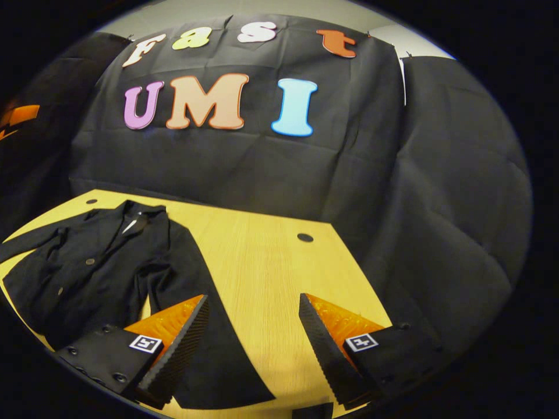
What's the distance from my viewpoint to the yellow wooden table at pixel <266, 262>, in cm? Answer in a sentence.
Seen from the camera, the yellow wooden table at pixel <266, 262> lies at a depth of 41.8 cm.
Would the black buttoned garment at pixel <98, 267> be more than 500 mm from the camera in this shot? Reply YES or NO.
NO
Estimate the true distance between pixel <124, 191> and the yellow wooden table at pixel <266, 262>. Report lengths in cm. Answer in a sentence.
The yellow wooden table at pixel <266, 262> lies at a distance from pixel <124, 191> of about 93.6 cm.
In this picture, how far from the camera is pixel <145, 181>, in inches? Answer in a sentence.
From the viewpoint of this photo, pixel <145, 181> is 31.1 in away.
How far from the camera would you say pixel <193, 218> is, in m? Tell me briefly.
Pixel <193, 218> is at a depth of 0.588 m.
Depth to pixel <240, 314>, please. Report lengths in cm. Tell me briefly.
The camera is separated from pixel <240, 314> by 25.5 cm.
